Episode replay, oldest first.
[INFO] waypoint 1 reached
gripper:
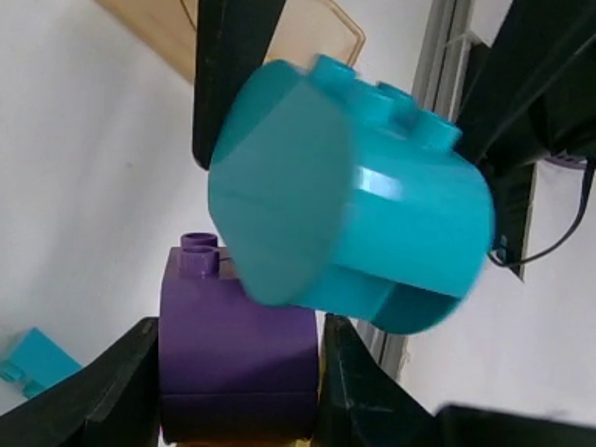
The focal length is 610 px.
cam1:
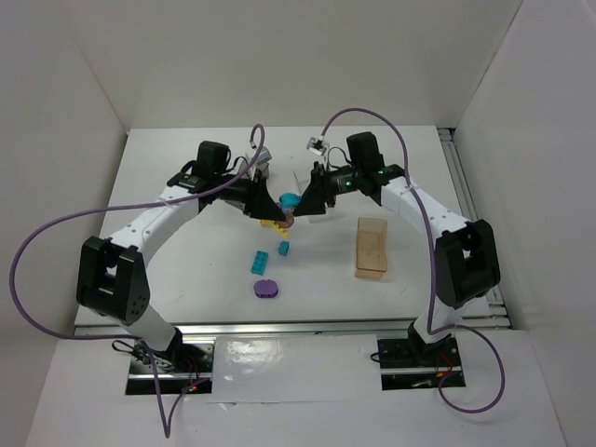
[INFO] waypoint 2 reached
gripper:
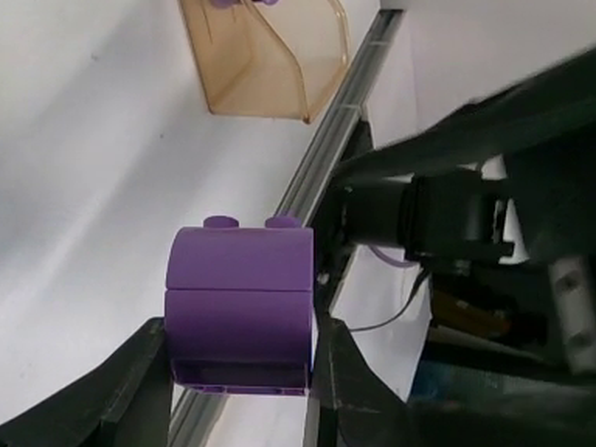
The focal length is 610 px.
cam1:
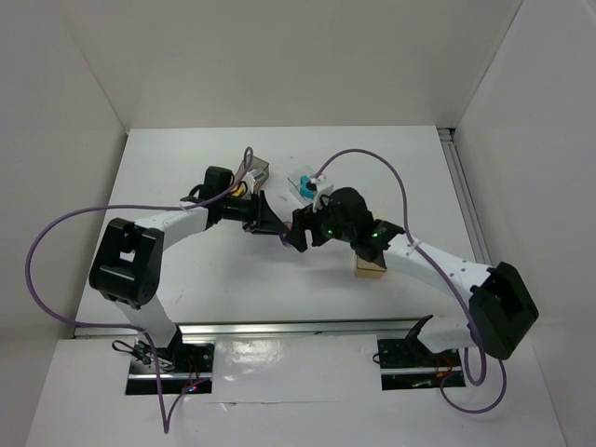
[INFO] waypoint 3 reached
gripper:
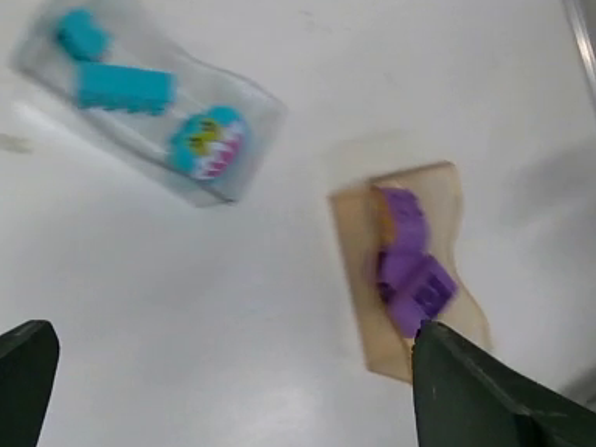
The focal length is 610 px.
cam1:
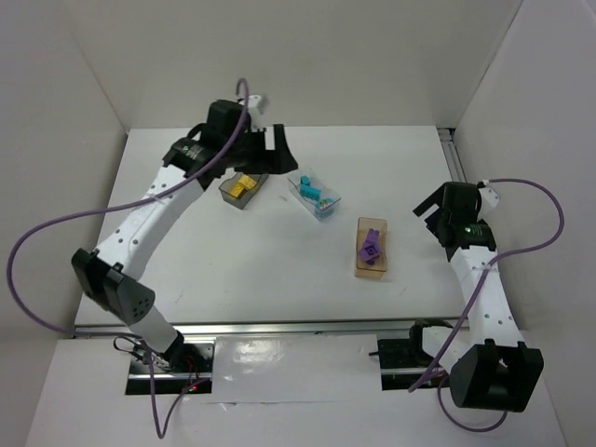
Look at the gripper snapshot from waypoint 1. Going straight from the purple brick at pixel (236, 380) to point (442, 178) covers 5.6cm.
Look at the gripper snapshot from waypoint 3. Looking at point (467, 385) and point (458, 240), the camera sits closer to point (467, 385).
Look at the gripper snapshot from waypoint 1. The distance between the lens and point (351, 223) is 9.5cm.
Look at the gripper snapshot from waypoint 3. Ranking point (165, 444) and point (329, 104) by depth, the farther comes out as point (329, 104).
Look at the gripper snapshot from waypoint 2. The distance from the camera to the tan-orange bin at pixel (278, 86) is 34.4cm.
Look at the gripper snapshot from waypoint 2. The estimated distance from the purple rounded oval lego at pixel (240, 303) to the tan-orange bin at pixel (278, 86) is 23.4cm.
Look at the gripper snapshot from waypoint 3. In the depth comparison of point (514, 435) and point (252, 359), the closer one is point (514, 435).
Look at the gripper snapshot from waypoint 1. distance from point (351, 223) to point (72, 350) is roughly 25.7cm
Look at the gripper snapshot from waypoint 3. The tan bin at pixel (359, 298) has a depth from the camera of 51.1cm.
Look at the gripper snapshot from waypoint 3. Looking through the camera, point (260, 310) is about 46.9cm away.
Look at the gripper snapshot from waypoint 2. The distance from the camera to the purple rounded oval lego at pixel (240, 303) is 13.0cm.
